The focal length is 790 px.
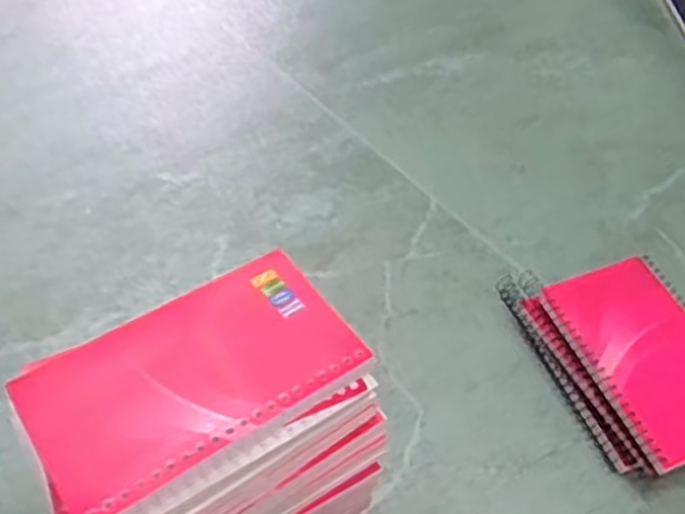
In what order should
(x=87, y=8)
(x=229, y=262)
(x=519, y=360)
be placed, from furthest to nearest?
(x=87, y=8) > (x=229, y=262) > (x=519, y=360)

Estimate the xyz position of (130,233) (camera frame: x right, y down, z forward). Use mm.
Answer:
(-149, -17, 580)

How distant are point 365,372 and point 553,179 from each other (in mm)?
328

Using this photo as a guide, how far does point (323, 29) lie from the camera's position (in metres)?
0.746

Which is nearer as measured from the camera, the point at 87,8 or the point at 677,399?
the point at 677,399

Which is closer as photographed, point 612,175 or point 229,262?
point 229,262

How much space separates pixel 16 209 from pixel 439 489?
366 mm

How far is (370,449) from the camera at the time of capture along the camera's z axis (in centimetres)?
38.0

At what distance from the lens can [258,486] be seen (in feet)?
1.126

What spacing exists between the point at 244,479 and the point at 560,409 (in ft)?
0.740

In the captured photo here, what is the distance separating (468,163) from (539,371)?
201 millimetres

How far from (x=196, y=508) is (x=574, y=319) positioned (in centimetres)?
26.3

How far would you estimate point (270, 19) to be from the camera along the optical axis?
759 mm

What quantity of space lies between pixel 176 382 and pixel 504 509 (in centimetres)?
20.6

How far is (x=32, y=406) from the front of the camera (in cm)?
33.7

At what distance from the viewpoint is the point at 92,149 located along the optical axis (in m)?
0.644

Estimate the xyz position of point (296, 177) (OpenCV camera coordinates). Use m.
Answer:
(-0.034, -0.062, 0.617)

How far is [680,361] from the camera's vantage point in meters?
0.466

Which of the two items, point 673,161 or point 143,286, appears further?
point 673,161

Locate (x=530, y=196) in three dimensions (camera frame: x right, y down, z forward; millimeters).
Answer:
(147, -47, 600)

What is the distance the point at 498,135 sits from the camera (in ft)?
2.129

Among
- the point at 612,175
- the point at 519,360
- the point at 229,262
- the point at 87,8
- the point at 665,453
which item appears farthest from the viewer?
the point at 87,8

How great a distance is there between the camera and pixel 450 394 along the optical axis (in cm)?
48.9
